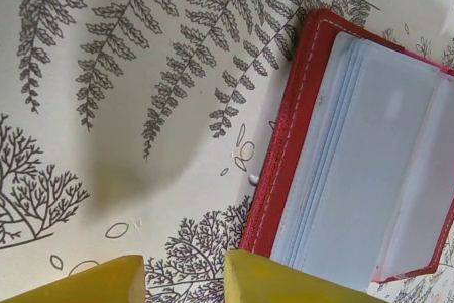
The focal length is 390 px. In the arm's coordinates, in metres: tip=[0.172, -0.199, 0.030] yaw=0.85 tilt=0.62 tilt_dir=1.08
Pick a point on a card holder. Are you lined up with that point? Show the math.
Card holder: at (356, 168)
Going straight down, the gripper lands at: (147, 237)
Gap right in the image ~ 0.075 m
Gap up in the image ~ 0.006 m
Image right, in the arm's axes = (cos(yaw), sin(yaw)) = (cos(0.85), sin(0.85)) = (0.660, 0.751)
Image up, in the arm's axes = (-sin(yaw), cos(yaw)) = (-0.751, 0.660)
Move = gap right * image right + gap up * image up = 0.075 * (0.660, 0.751) + 0.006 * (-0.751, 0.660) = (0.045, 0.060) m
New position = tip + move = (0.172, -0.199) + (0.045, 0.060) = (0.217, -0.139) m
Length of the move = sqrt(0.045**2 + 0.060**2) = 0.075 m
Lined up (within 0.02 m)? 0.075 >= 0.02, so no
